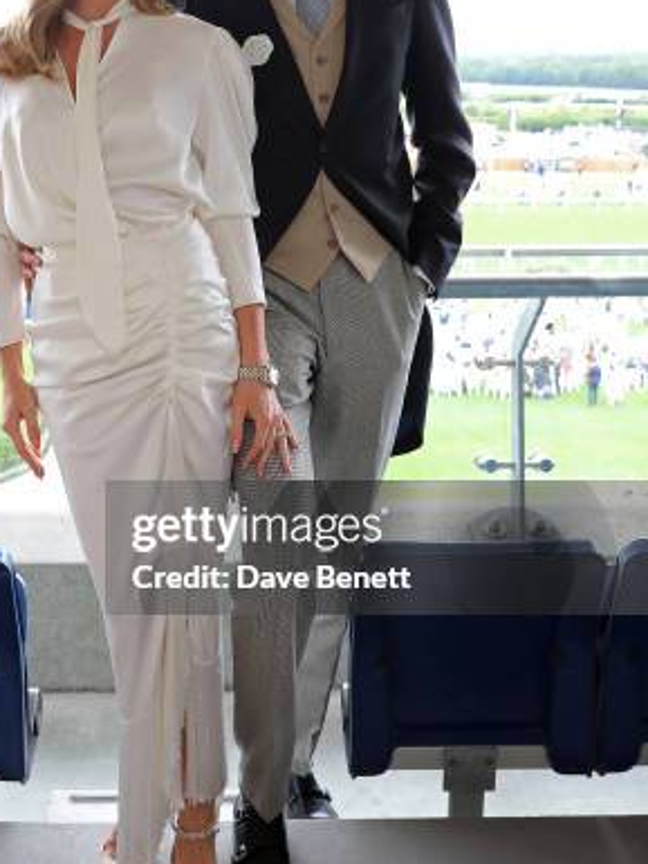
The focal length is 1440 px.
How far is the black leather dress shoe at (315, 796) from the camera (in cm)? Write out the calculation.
Edge pixels: (287, 813), (337, 813)
Physical size across the view ≈ 8.2 cm
Apparent size = 337 − 287 = 50 px
Depth = focal length × physical size / apparent size = 1440 × 8.2 / 50 = 236.2 cm
